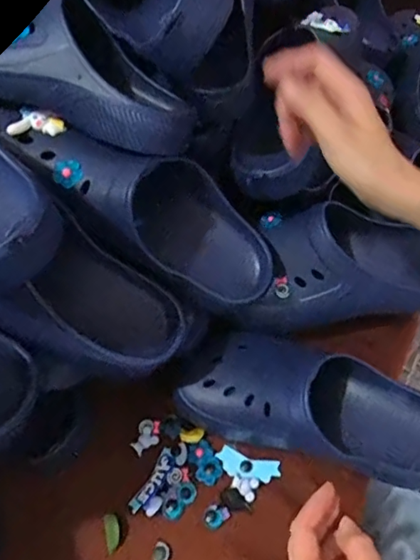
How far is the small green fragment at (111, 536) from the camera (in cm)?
44.9
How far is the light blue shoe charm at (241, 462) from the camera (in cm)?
48.5
